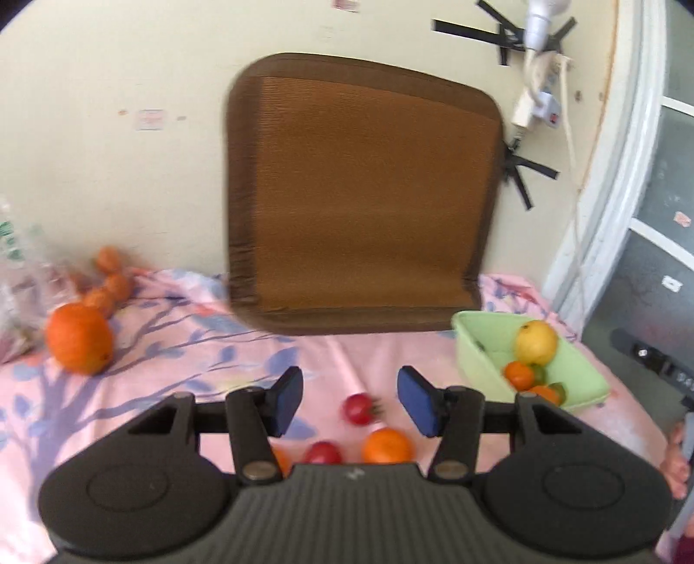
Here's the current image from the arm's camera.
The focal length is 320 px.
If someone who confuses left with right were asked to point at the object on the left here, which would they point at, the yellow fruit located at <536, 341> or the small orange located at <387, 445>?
The yellow fruit.
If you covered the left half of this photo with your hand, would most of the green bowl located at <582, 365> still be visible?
Yes.
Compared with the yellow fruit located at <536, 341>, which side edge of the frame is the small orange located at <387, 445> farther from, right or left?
Right.
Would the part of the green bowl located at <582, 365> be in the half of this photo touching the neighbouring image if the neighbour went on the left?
No.
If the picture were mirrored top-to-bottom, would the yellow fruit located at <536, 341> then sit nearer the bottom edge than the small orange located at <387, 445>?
Yes.
